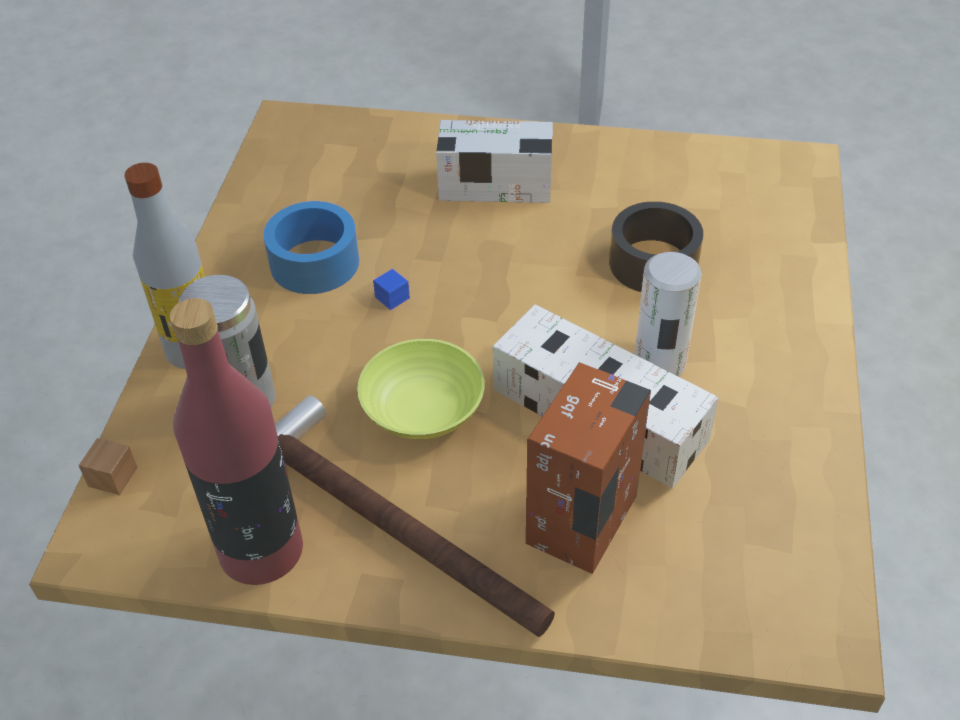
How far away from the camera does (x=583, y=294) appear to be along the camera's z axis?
1.238 m

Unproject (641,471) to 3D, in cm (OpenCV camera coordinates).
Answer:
(15.2, 10.5, 107.6)

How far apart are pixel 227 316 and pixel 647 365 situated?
15.37 inches

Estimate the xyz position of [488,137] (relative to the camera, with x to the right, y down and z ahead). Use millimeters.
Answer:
(10, -255, 1311)

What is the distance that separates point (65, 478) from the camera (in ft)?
7.329

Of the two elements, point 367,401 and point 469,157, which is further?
point 469,157

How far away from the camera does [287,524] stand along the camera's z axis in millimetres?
973

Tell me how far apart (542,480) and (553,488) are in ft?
0.037

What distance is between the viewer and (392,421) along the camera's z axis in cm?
111.7

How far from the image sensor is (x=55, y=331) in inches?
98.58

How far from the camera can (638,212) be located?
125.9 cm

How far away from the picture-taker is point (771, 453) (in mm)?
1089

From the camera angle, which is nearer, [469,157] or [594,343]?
[594,343]

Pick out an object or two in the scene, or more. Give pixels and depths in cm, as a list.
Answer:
- cube (108, 466): 105.2 cm

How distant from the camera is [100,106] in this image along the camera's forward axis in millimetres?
3067

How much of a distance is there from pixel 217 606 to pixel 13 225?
2.042 metres

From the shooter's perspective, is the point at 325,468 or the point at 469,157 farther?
the point at 469,157

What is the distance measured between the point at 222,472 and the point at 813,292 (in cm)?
67.9
